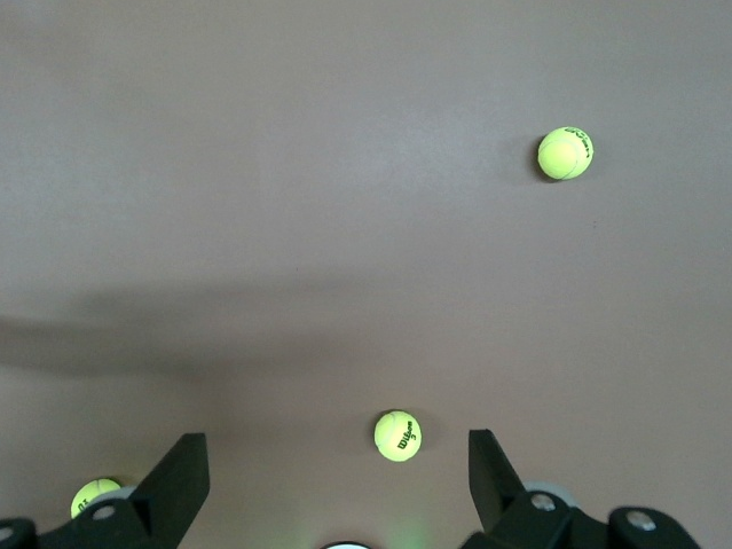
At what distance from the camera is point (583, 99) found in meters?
0.602

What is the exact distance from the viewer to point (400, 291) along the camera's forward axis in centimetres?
64.6

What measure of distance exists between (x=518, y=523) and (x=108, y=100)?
0.704m

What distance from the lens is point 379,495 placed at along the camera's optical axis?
697 millimetres

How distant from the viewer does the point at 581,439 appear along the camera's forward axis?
0.680 m

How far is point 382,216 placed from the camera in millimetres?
629

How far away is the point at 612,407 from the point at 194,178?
2.321 feet

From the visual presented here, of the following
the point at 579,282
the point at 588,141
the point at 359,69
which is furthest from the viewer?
the point at 579,282

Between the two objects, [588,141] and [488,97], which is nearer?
[588,141]

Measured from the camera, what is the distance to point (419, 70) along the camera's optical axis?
598mm

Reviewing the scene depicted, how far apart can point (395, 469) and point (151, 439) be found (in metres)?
0.383

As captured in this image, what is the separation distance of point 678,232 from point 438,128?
1.236ft

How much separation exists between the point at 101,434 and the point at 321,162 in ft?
1.768

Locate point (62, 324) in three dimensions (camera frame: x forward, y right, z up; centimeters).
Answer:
(65.6, -45.3, -7.5)

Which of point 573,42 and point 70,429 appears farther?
point 70,429

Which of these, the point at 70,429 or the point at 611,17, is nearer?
the point at 611,17

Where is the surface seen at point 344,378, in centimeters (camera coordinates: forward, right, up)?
(66.7, -3.3, -15.7)

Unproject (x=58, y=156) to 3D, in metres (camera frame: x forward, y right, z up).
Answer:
(0.618, -0.431, 0.166)

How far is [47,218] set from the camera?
2.073 feet

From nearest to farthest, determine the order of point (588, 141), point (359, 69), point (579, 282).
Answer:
point (588, 141)
point (359, 69)
point (579, 282)

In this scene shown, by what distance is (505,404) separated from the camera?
672 mm

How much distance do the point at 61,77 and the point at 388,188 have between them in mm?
473

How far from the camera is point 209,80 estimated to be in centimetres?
60.2
